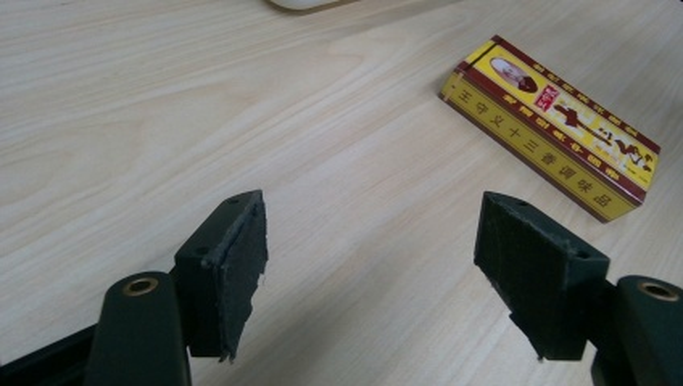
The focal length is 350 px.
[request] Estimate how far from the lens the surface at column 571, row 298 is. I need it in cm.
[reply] About 6.9 centimeters from the camera.
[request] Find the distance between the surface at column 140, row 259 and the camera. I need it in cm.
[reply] Estimated at 13.0 centimeters.
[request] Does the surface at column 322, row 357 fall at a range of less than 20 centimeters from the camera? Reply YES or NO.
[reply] YES
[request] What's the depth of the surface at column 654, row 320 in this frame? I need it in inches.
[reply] Looks like 2.2 inches.
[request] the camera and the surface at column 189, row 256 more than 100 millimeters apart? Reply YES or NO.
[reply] NO
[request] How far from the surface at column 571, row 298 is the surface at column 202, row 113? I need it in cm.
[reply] Somewhere around 16.4 centimeters.
